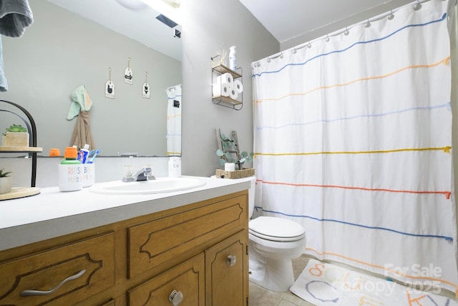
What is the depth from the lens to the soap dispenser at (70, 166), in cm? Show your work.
Edges: (69, 146), (70, 191)
True size across the line of sight ≈ 17.4 cm
Apparent size = √((70 − 69)² + (191 − 146)²) = 45 px
Focal length ≈ 190 px
Depth = focal length × true size ÷ apparent size = 190 × 17.4 ÷ 45 = 73.5 cm
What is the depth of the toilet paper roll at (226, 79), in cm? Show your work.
Edges: (216, 79), (233, 79)
True size across the line of sight ≈ 14.3 cm
Apparent size = 233 − 216 = 17 px
Depth = focal length × true size ÷ apparent size = 190 × 14.3 ÷ 17 = 159.8 cm
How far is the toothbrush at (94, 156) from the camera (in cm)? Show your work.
Edges: (97, 149), (88, 163)
True size across the line of sight ≈ 7.5 cm
Apparent size = √((97 − 88)² + (163 − 149)²) = 17 px
Depth = focal length × true size ÷ apparent size = 190 × 7.5 ÷ 17 = 83.8 cm
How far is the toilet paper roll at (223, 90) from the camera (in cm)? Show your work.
Edges: (212, 89), (232, 89)
True size across the line of sight ≈ 16.0 cm
Apparent size = 232 − 212 = 20 px
Depth = focal length × true size ÷ apparent size = 190 × 16.0 ÷ 20 = 152.0 cm
